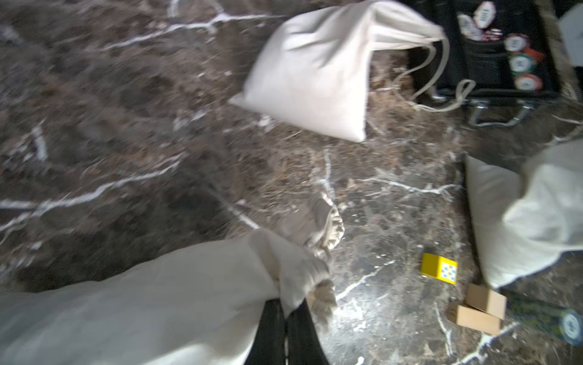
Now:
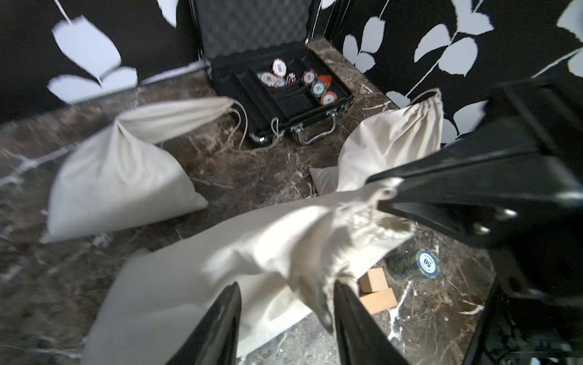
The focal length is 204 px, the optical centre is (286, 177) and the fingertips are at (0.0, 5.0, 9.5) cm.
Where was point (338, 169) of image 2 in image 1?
[527, 178]
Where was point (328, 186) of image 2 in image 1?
[497, 189]
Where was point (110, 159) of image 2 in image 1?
[347, 48]
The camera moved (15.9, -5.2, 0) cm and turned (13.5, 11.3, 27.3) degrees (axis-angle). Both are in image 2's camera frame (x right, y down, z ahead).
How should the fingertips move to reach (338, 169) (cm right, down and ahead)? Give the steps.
Match in image 1: (527, 178)
Lens distortion: small
With the camera's turn undone = (527, 178) rotated by (-13.5, -11.3, -27.3) degrees = (434, 139)
Parallax in x = 434 - 338 = 96 px
Pixels from centre = 434 - 286 = 148 px
Depth = (focal length * move right - pixels from centre * move ahead) / parallax = (204 * 15.9 - 148 * 0) / 96 = (3243.6 - 0) / 96 = 3243.6 / 96 = 33.8 cm
Right of the camera = (x - centre x) * depth / focal length = (338 - 286) * 33.8 / 204 = 8.6 cm
Down from the camera = (y - centre y) * depth / focal length = (169 - 177) * 33.8 / 204 = -1.3 cm
From the fingertips = (right, down, depth) - fingertips = (8.6, -1.3, 33.8) - (0.0, 5.0, 9.5) = (8.6, -6.3, 24.3) cm
Would the fingertips close on that exact spot? no
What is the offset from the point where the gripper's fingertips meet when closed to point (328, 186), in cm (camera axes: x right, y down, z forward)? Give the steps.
Match in image 1: (497, 189)
Lens distortion: small
With the camera's turn undone = (497, 189) rotated by (-13.5, -11.3, -27.3) degrees = (422, 156)
Parallax in x = 422 - 328 = 94 px
Pixels from centre = 422 - 286 = 136 px
Depth = (focal length * move right - pixels from centre * move ahead) / parallax = (204 * 15.9 - 136 * 0) / 94 = (3243.6 - 0) / 94 = 3243.6 / 94 = 34.5 cm
Right of the camera = (x - centre x) * depth / focal length = (328 - 286) * 34.5 / 204 = 7.1 cm
Down from the camera = (y - centre y) * depth / focal length = (186 - 177) * 34.5 / 204 = 1.5 cm
From the fingertips = (right, down, depth) - fingertips = (7.1, 1.5, 34.5) - (0.0, 5.0, 9.5) = (7.1, -3.5, 25.0) cm
Would the fingertips close on that exact spot? no
